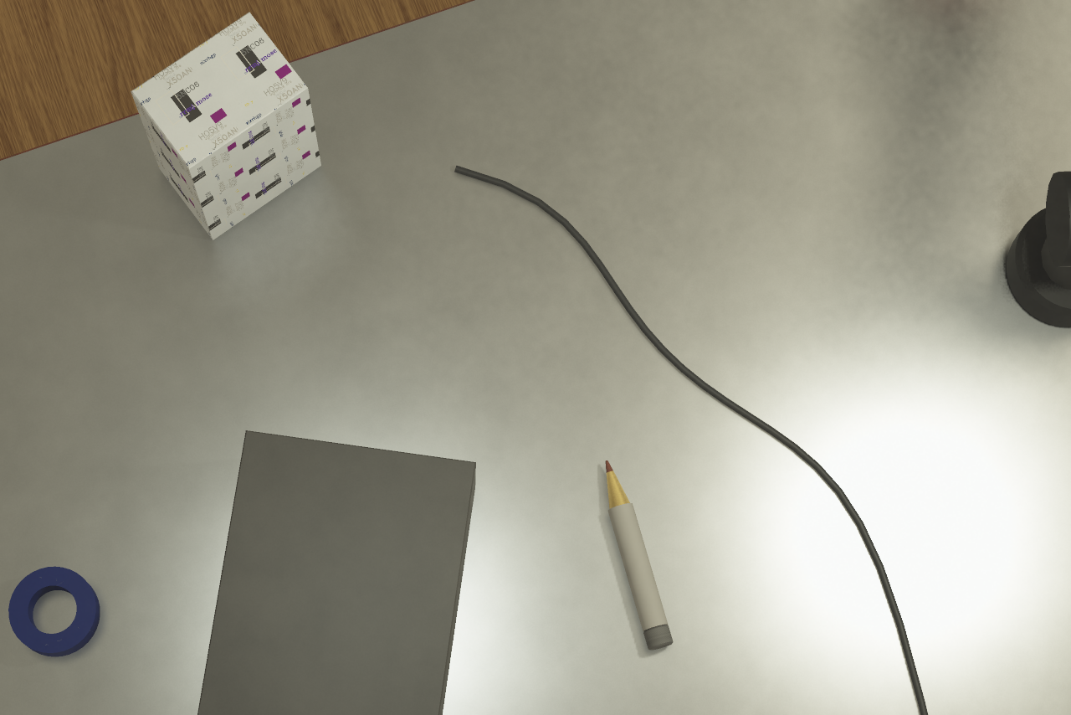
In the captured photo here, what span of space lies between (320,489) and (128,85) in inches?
44.38

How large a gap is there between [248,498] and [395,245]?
23.1cm

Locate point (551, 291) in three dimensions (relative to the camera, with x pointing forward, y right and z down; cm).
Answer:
(167.5, 1.1, -4.6)

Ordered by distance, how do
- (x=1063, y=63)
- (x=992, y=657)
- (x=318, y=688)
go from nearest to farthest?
(x=318, y=688) < (x=992, y=657) < (x=1063, y=63)

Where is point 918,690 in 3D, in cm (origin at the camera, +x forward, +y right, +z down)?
(160.8, 25.5, 22.2)

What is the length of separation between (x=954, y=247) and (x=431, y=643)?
0.47 m

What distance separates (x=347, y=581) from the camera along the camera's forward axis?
1537 mm

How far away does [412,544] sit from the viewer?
154.4 centimetres

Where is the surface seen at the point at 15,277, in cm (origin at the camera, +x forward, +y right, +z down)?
(166.7, -35.9, -5.5)

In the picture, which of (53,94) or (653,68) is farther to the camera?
(53,94)

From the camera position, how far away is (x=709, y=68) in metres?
1.72

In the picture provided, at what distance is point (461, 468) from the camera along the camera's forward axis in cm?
155.8

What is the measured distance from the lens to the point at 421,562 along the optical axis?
154.2 centimetres

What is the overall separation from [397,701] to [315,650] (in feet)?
0.20

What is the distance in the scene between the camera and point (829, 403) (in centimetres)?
166.1

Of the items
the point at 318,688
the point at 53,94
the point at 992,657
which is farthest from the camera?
the point at 53,94

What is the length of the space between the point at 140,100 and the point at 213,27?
1.07 metres

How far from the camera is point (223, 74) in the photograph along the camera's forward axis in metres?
1.55

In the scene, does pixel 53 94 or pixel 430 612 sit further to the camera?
pixel 53 94

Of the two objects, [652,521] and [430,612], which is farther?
[652,521]

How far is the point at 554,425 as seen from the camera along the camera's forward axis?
1651 millimetres

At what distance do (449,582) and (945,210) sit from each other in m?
0.45

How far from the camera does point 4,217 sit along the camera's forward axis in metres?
1.68
